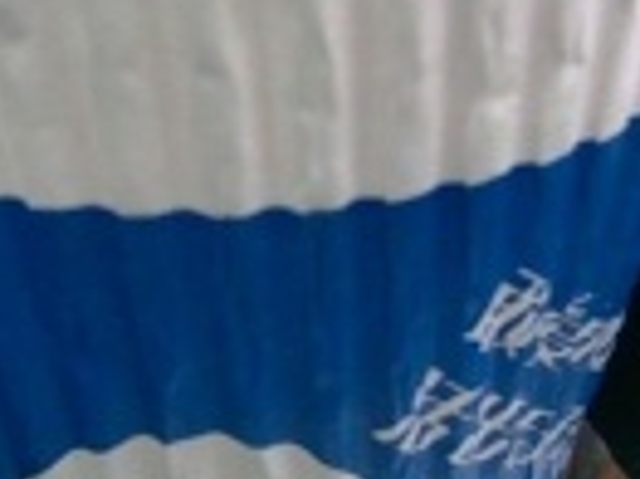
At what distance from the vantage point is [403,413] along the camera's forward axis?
0.234 ft

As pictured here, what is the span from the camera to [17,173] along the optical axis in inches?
2.22

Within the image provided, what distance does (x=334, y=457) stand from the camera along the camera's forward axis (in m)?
0.071

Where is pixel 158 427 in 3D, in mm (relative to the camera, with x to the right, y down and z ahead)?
(-10, 12, 67)

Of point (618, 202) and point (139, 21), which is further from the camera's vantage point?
point (618, 202)

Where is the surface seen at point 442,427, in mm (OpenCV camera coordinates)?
(8, 12, 74)

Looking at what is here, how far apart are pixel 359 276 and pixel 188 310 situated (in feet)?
0.033

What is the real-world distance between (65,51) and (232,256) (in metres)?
0.015

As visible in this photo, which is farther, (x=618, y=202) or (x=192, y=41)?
(x=618, y=202)

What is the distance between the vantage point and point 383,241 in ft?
0.206

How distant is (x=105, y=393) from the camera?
0.215 feet

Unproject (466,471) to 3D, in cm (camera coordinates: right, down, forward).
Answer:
(1.0, 1.6, 7.8)

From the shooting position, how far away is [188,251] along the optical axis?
60mm

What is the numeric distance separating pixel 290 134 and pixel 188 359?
16 millimetres

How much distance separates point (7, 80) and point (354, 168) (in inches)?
0.76

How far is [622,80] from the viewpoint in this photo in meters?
0.066

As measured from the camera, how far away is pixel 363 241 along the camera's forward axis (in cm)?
6.2

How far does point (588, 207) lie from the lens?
71 mm
